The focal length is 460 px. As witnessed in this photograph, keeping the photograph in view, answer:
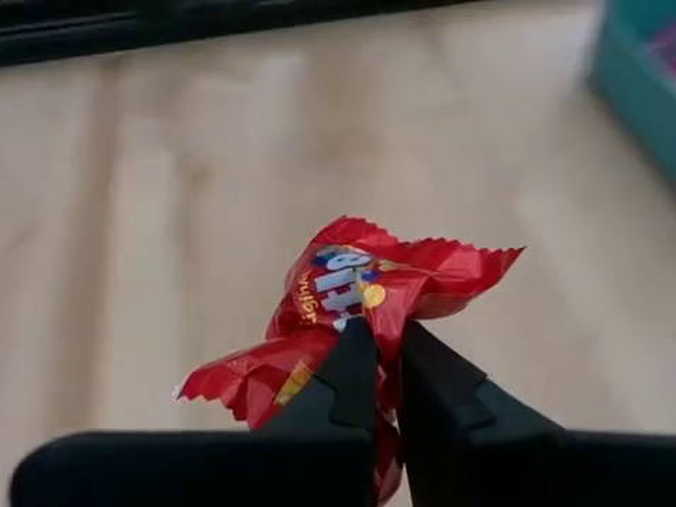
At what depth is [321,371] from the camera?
0.253ft

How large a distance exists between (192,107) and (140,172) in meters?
0.064

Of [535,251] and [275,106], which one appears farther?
[275,106]

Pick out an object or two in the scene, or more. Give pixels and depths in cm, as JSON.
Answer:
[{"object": "red candy", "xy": [361, 304], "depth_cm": 10.7}]

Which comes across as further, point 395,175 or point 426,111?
point 426,111

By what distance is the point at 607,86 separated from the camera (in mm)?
306

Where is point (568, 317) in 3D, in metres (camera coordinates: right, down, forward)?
(0.114, 0.032, 0.224)

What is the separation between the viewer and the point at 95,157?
0.293 metres

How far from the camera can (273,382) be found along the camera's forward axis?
0.110 meters

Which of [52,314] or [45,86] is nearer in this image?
[52,314]

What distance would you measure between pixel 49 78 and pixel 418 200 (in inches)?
11.46

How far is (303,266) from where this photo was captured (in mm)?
122

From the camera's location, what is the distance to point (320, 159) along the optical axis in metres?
0.287

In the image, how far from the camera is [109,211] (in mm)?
268

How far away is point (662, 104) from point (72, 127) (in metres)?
0.372

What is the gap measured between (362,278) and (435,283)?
1.8 centimetres

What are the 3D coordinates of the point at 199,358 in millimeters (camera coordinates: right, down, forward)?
(-66, 50, 217)

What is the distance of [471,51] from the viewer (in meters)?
0.347
